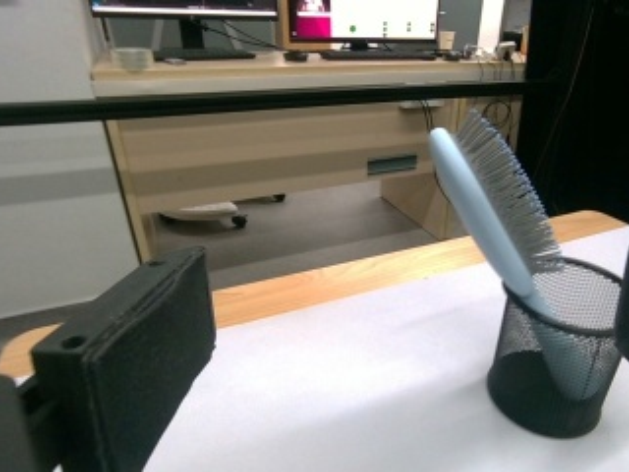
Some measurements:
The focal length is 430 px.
If the gripper ignored the item closer to the image's top edge, which of the monitor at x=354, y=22 or the cup would it pick? the cup
Would pulling the cup to the right bring it closer to the centre of the photo? no
If this photo were flipped top-to-bottom, which side of the cup would the monitor be on: left or right? left
When a scanner sweeps this picture from top to bottom, does it reach the monitor earlier than the cup? yes
Suppose we store range-from-camera for the monitor and the cup. Which gets the minimum of the two ranges, the cup or the monitor? the cup
Using a depth slice that isolates whichever of the cup and the monitor is nearer, would the slice contain the monitor? no
